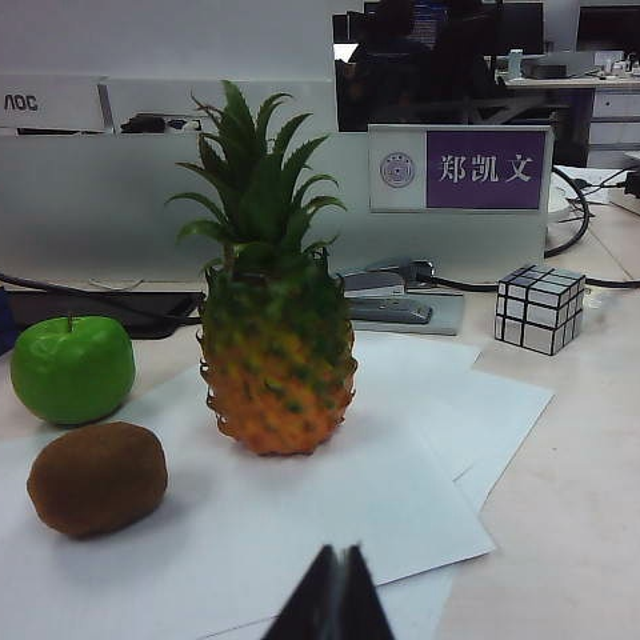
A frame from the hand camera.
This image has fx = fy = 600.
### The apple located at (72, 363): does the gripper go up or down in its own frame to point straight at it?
down

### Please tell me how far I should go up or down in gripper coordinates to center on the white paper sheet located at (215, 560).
0.193 m down

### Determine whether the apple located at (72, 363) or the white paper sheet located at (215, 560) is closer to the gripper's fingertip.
white paper sheet

